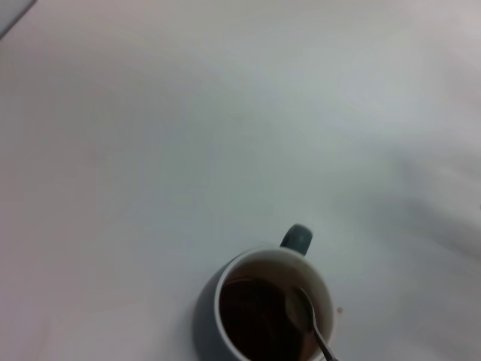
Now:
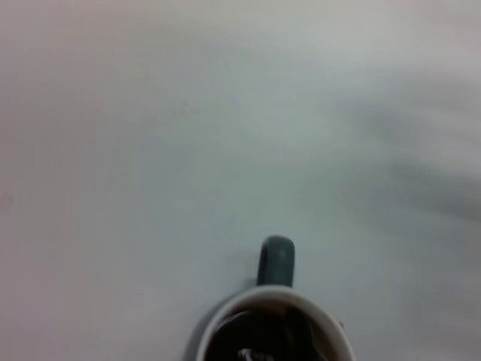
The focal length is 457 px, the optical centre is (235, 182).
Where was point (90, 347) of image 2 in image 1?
[136, 279]
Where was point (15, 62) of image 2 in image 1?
[118, 55]
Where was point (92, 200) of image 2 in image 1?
[157, 170]
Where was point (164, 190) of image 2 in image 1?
[215, 176]
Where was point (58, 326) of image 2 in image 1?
[114, 258]
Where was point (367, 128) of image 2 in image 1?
[383, 167]
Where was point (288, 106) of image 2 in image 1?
[324, 135]
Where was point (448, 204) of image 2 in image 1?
[438, 239]
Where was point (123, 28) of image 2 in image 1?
[206, 48]
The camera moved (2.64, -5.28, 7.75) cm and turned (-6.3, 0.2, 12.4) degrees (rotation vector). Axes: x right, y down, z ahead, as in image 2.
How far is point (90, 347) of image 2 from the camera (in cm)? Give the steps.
Match in image 1: (136, 279)
Lens distortion: small
Corrected for the turn = (136, 279) rotated by (6.3, -0.2, -12.4) degrees = (154, 247)
Shift in y = 247 - 347 = -100 px
Pixels from centre = 247 - 182 = 65 px
Depth = (focal length × move down - pixels from centre × move ahead) / shift = (457 × (-5.28) - 65 × 7.75) / (-100) = (-2412.96 - 503.75) / (-100) = -2916.71 / (-100) = 29.2 cm
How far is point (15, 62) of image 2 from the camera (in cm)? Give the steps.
Match in image 1: (118, 55)
Lens distortion: small
Corrected for the turn = (118, 55) rotated by (6.3, -0.2, -12.4) degrees = (81, 29)
Shift in x = 81 - 15 = 66 px
Pixels from centre = 81 - 235 = -154 px
Depth = (focal length × move right - pixels from centre × move ahead) / shift = (457 × 2.64 - (-154) × 7.75) / 66 = (1206.48 - (-1193.5)) / 66 = 2399.98 / 66 = 36.4 cm
